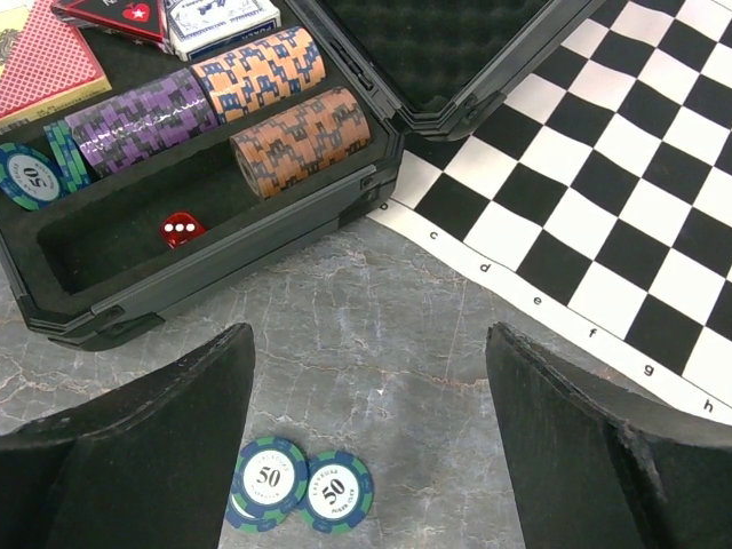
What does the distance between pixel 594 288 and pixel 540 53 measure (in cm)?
14.0

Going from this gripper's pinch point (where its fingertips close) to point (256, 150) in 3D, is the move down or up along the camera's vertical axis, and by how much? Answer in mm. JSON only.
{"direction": "up", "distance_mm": 79}

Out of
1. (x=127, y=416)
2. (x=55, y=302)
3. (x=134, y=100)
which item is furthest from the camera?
(x=134, y=100)

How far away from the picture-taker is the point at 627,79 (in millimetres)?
355

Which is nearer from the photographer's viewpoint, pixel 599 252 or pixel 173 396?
pixel 173 396

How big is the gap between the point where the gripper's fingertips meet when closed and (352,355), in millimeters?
139

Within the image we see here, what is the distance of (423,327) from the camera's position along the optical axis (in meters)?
0.290

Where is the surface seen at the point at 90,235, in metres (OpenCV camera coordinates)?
(-0.145, -0.021, 0.262)

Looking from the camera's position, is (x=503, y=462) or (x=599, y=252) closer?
(x=503, y=462)

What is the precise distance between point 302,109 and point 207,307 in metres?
0.127

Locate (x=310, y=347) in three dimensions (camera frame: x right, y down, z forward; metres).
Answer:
(-0.032, 0.042, 0.286)

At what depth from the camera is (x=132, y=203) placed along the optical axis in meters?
0.262

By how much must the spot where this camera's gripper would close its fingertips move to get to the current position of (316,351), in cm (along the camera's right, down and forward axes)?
(-3.0, 2.7, 13.6)

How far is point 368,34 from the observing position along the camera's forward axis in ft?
1.000

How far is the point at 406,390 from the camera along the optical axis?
0.277 m

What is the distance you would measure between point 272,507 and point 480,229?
0.199m

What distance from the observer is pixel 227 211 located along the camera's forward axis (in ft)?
0.904

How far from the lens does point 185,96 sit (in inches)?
10.14

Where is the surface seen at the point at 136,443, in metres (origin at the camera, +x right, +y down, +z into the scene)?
(-0.035, 0.026, 0.076)

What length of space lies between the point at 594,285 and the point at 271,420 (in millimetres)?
207

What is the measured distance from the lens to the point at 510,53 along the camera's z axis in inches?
9.75

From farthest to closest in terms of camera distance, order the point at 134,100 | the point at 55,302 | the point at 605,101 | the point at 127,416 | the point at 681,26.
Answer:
the point at 681,26 > the point at 605,101 > the point at 134,100 > the point at 55,302 > the point at 127,416

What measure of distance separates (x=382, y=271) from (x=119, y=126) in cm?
16.1

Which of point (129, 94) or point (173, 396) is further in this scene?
point (129, 94)

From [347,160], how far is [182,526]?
0.677 ft

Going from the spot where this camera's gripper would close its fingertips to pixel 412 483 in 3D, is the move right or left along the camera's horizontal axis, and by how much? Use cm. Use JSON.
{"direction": "right", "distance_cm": 2.3}

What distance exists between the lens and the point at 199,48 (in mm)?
287
